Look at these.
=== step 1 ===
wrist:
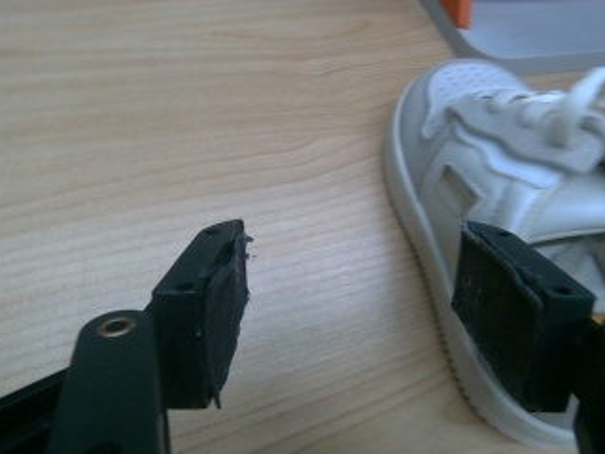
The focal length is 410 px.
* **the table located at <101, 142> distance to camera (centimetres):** 18.8
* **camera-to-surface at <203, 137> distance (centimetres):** 19.5
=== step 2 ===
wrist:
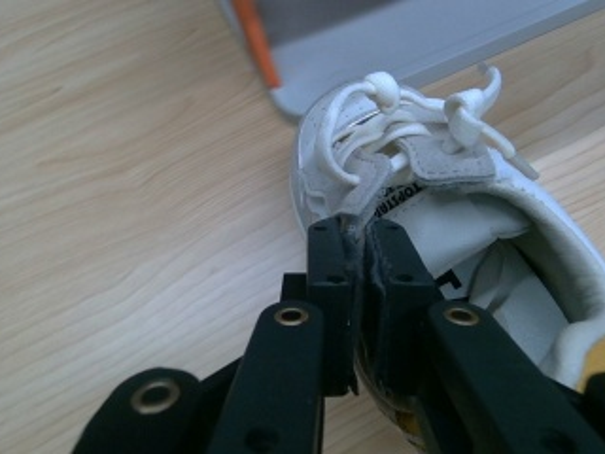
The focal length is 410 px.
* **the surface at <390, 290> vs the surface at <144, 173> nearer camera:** surface at <390, 290>
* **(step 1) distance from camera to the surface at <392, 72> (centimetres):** 23.3
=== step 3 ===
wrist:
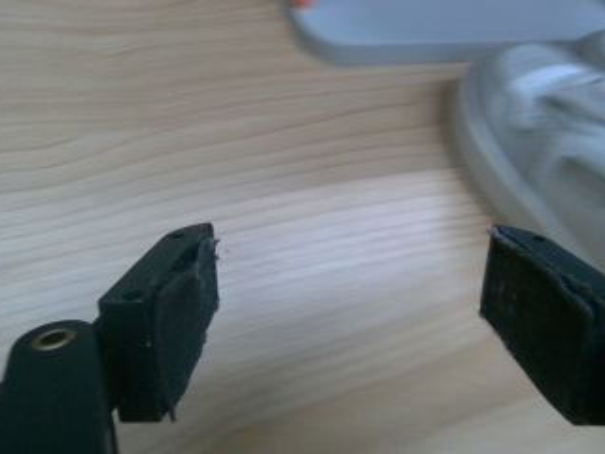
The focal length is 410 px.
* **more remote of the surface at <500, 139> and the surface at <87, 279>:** surface at <500, 139>
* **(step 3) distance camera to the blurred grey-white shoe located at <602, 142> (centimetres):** 13.6
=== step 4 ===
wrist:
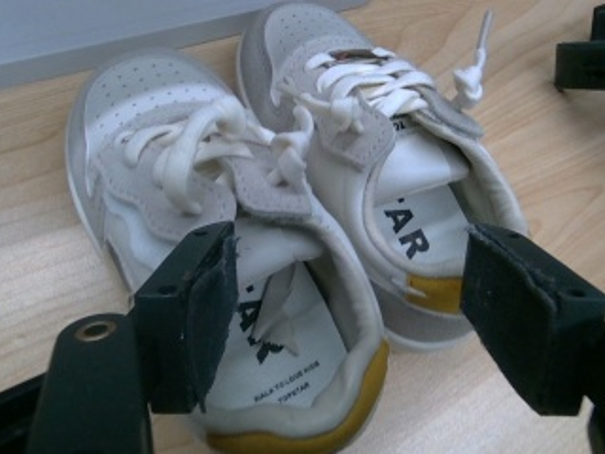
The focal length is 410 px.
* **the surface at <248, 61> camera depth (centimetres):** 17.0
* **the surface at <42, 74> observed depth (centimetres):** 18.1
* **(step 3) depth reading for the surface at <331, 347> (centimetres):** 13.7
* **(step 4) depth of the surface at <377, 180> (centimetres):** 12.3
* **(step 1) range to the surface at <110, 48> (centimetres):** 22.4
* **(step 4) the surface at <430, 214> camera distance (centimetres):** 14.7
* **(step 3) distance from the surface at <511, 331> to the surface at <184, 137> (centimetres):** 14.0
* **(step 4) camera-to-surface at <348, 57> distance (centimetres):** 14.4
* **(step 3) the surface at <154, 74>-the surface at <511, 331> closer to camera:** surface at <511, 331>
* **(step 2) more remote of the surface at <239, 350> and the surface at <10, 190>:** surface at <10, 190>
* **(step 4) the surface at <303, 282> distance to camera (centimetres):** 13.6
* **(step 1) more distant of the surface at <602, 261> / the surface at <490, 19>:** surface at <490, 19>
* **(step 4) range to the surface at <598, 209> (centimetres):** 21.1
